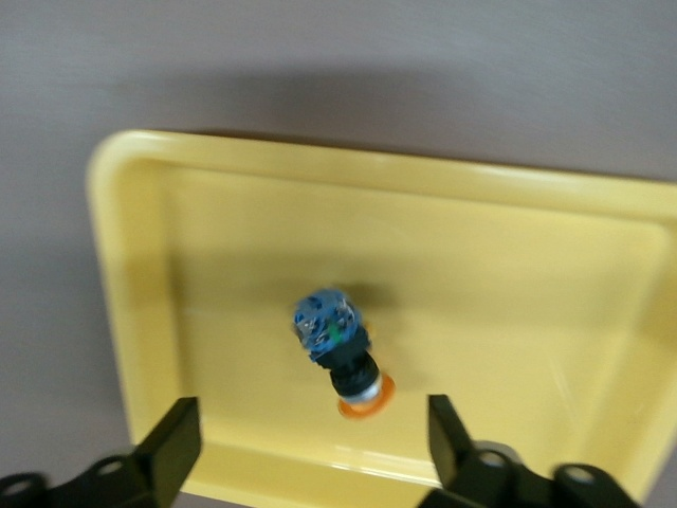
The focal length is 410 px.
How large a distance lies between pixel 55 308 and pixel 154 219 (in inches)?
4.77

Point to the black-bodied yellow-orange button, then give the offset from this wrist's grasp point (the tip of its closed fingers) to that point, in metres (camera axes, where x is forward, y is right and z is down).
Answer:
(340, 355), offset (0.059, 0.010, -0.006)

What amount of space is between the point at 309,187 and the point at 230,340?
0.409ft

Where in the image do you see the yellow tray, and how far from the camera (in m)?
[507,275], 0.231 m

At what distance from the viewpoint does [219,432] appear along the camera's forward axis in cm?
31.9

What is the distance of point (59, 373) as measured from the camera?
325 mm

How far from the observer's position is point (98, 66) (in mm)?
224

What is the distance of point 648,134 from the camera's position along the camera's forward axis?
0.630 feet

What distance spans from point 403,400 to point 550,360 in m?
0.10

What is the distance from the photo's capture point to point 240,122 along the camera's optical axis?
0.731ft

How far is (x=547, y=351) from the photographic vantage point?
24.5 centimetres

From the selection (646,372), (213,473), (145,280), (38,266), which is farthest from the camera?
(213,473)

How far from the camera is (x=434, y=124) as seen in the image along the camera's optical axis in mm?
207

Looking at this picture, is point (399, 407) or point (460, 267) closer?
point (460, 267)

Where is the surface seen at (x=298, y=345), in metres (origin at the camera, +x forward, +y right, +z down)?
(0.275, -0.028, 0.060)

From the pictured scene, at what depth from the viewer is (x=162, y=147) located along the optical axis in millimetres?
212

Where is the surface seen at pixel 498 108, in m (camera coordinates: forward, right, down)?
(0.199, 0.077, -0.072)

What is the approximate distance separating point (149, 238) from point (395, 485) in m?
0.25

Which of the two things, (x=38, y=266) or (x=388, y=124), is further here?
(x=38, y=266)
